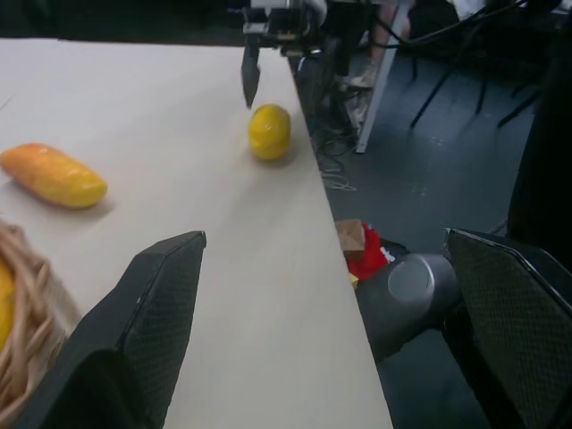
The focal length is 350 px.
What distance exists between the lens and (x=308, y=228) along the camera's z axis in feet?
1.103

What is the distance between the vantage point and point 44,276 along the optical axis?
6.65 inches

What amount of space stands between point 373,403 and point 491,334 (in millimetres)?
176

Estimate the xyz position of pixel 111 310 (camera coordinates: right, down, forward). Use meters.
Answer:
(-0.030, 0.017, 0.063)

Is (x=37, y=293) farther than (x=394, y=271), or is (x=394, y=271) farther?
(x=394, y=271)

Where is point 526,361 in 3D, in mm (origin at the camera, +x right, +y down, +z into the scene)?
(48, 29, 69)

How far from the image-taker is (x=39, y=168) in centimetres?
32.0

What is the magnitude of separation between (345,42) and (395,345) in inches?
14.63

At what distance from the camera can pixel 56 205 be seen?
33.0cm

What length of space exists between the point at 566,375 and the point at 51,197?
0.369m

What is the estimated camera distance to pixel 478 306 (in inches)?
3.37

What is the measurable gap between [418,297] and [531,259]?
0.376m

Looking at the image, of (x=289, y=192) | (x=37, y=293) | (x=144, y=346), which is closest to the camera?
(x=144, y=346)

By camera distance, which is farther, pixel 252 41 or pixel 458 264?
pixel 252 41

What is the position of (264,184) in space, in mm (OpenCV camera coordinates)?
(-20, -34, 375)

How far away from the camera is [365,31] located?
34.9cm

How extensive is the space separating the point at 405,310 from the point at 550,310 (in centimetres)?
39.7

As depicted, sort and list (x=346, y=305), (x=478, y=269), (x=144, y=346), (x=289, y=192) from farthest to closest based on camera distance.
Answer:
(x=289, y=192) → (x=346, y=305) → (x=478, y=269) → (x=144, y=346)

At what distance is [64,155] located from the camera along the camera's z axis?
33.1 cm

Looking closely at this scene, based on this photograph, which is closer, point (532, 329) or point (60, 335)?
point (532, 329)

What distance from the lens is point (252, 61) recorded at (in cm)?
35.8

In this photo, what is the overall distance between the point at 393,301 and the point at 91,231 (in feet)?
1.142

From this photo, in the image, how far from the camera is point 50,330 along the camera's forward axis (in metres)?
0.158
